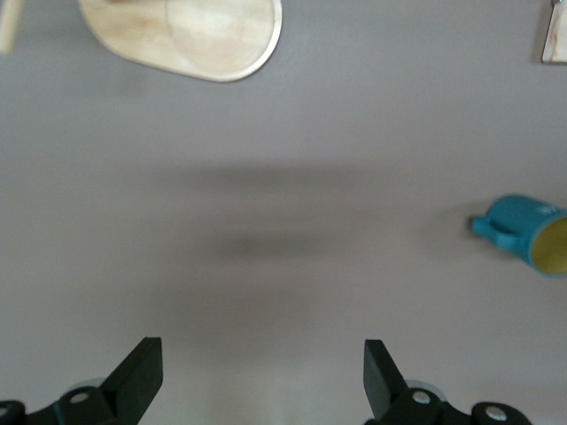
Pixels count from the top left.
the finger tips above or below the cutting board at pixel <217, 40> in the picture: below
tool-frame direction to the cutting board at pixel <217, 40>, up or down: up
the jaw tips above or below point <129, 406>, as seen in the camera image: above
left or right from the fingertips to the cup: right
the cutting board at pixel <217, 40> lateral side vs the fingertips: left
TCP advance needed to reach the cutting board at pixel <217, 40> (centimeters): 23.8
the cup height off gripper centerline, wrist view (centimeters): up by 3.0
